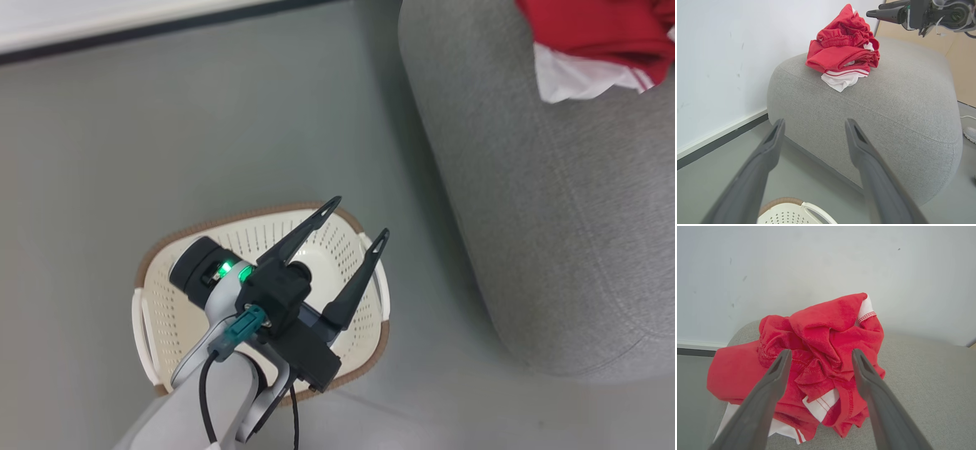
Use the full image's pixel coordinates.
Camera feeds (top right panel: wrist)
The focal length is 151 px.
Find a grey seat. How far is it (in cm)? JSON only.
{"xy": [895, 103], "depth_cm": 34.5}
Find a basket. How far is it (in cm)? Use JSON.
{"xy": [783, 201], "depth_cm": 33.0}
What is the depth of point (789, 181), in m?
0.505
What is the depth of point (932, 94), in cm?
38.9
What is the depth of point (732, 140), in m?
0.592
